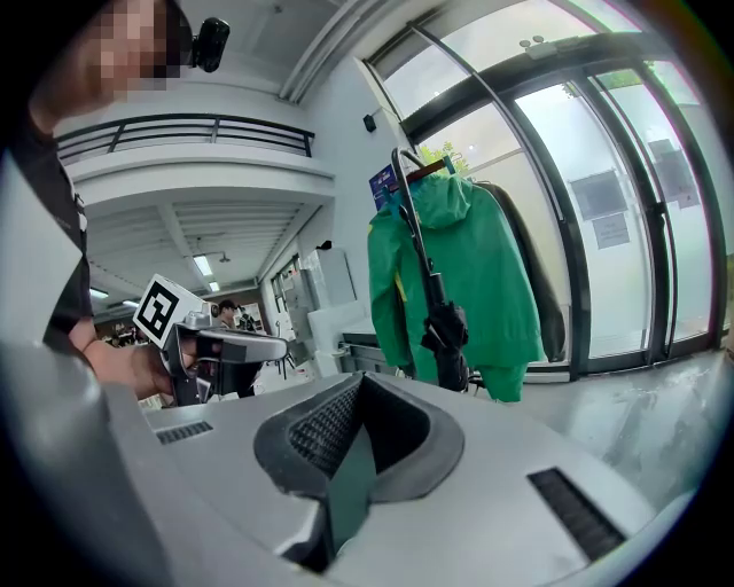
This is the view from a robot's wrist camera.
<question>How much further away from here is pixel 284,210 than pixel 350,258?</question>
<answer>0.39 m.</answer>
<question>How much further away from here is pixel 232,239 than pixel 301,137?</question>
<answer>0.60 m.</answer>
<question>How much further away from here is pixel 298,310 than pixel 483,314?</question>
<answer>1.68 m.</answer>
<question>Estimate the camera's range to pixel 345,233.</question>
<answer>2.06 m.</answer>
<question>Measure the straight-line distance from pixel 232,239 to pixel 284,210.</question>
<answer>1.22 m.</answer>
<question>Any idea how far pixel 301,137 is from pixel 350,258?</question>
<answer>2.13 m.</answer>
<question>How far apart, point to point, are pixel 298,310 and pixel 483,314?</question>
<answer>2.09 m.</answer>
